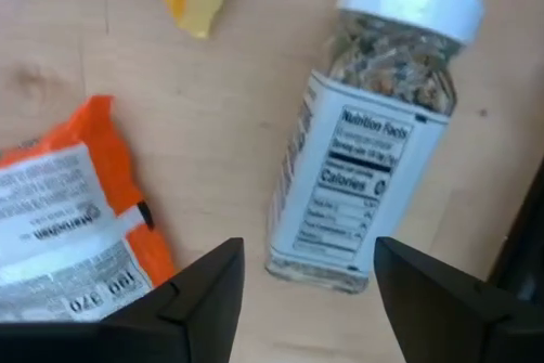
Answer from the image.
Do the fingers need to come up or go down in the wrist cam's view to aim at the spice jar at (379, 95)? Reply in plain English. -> Shift up.
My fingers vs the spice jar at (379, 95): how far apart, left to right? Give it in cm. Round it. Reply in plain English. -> 2 centimeters right to line up with the spice jar at (379, 95).
